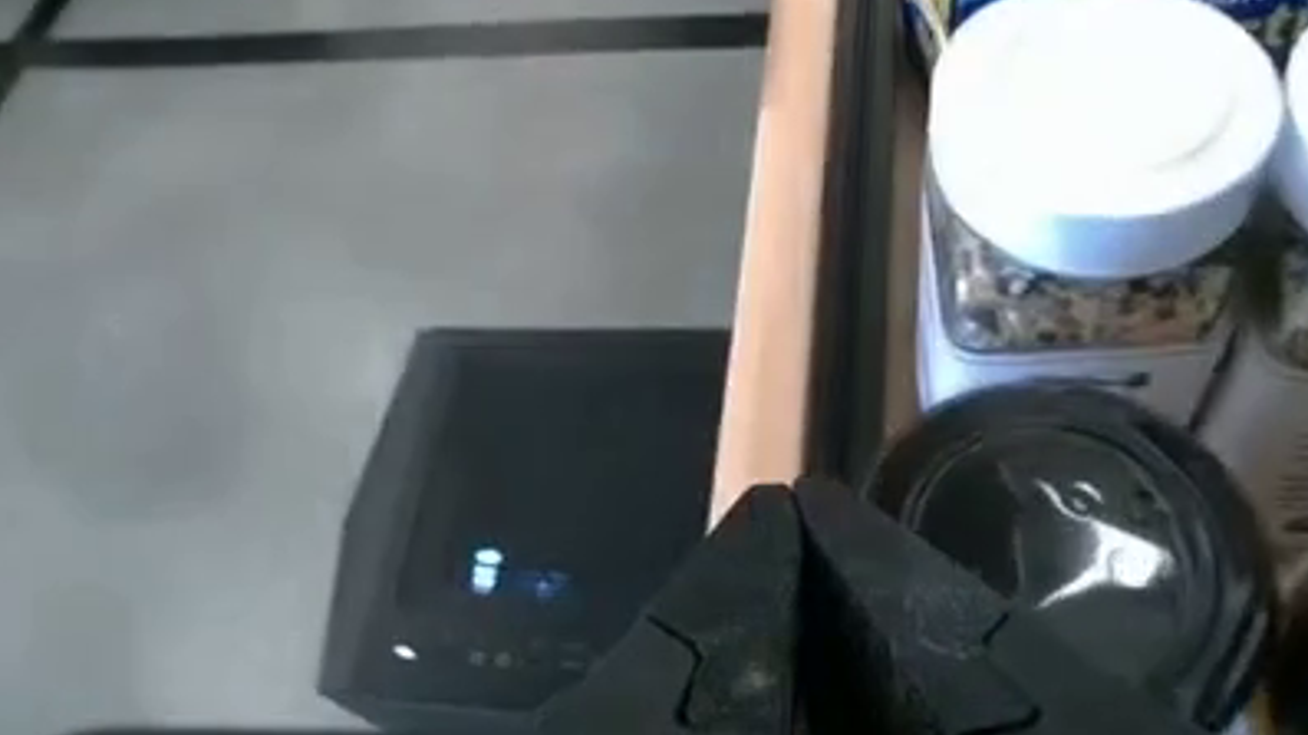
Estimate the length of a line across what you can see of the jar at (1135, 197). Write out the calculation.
Real span ≈ 4.0 cm
Edge pixels: (928, 187), (1250, 204)
Span in the image = sqrt((1250 - 928)^2 + (204 - 187)^2) = 322 px
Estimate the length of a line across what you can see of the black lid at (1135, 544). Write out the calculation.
Real span ≈ 4.0 cm
Edge pixels: (939, 410), (1268, 635)
Span in the image = sqrt((1268 - 939)^2 + (635 - 410)^2) = 399 px
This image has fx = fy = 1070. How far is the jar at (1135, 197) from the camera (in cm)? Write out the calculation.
Distance from the camera = focal length * real span / span in the image = 1070 * 4.0 / 322 = 13.3 cm
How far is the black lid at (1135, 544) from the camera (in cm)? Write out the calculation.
Distance from the camera = focal length * real span / span in the image = 1070 * 4.0 / 399 = 10.7 cm
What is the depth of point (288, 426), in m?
1.293
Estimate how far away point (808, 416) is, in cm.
27.6
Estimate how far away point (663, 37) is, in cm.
156.7
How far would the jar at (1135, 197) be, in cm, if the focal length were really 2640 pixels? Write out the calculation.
Distance from the camera = focal length * real span / span in the image = 2640 * 4.0 / 322 = 32.8 cm
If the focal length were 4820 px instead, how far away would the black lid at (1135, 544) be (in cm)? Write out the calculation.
Distance from the camera = focal length * real span / span in the image = 4820 * 4.0 / 399 = 48.3 cm
